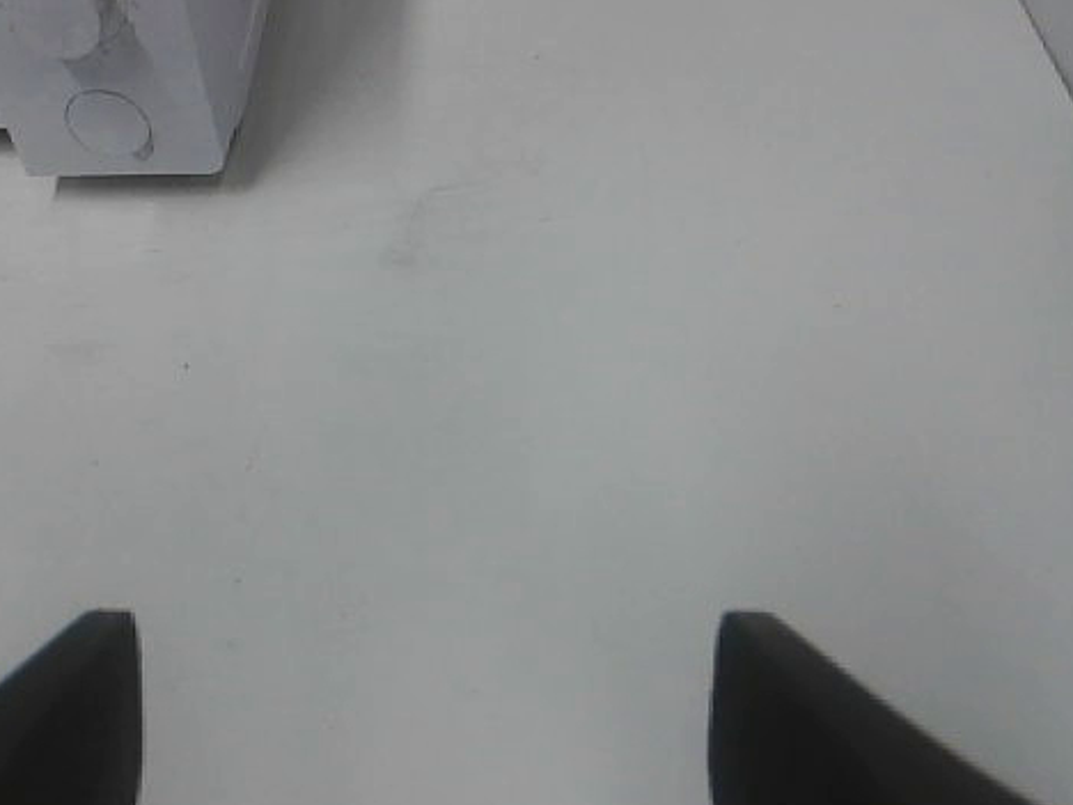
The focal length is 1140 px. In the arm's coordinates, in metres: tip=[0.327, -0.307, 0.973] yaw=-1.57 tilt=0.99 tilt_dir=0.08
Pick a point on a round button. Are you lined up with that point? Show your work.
Round button: at (111, 122)
Spot straight below the gripper: below the picture
Gap right in the picture ≈ -0.157 m
Gap up in the picture ≈ 0.341 m
Picture right, in the arm's axes = (cos(yaw), sin(yaw)) = (cos(-1.57), sin(-1.57)) = (0.001, -1.000)
Picture up, in the arm's axes = (-sin(yaw), cos(yaw)) = (1.000, 0.001)
Move = gap right * picture right + gap up * picture up = -0.157 * (0.001, -1.000) + 0.341 * (1.000, 0.001) = (0.341, 0.157) m
New position = tip + move = (0.327, -0.307) + (0.341, 0.157) = (0.668, -0.150) m
Distance to move = sqrt(0.341^2 + 0.157^2) = 0.375 m
Lined up (within 0.02 m)? 0.375 >= 0.02, so no
